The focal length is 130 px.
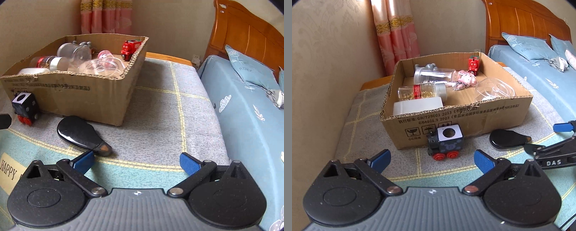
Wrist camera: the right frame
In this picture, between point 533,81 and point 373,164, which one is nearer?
point 373,164

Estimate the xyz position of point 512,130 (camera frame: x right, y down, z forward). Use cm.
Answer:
(14.9, 2.1, 21.5)

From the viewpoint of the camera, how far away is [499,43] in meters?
1.034

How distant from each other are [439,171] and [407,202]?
0.151 m

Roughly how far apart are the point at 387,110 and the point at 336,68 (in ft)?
0.775

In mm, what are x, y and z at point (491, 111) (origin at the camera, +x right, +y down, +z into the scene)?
(90, -12, 188)

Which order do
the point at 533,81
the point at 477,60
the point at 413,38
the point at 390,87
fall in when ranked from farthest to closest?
the point at 413,38
the point at 533,81
the point at 477,60
the point at 390,87

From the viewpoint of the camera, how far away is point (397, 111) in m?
0.211

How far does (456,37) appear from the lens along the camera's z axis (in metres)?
1.155

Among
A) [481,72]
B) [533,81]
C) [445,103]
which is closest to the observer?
[445,103]

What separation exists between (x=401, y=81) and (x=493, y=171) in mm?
328

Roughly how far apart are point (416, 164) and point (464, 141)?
0.303 ft

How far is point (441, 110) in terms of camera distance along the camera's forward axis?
0.172 m

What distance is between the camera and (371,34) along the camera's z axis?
0.514 m

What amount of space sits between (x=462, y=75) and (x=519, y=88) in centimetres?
14.6

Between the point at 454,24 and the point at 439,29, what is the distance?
0.168 m

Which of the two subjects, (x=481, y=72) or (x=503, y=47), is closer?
(x=481, y=72)

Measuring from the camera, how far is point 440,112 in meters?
0.175

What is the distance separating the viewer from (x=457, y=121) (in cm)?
19.2

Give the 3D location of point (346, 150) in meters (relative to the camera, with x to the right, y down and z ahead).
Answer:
(-0.180, 0.065, 0.230)

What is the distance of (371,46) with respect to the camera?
0.518 meters

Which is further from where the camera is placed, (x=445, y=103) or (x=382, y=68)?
(x=382, y=68)

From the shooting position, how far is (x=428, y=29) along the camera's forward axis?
1.065 metres
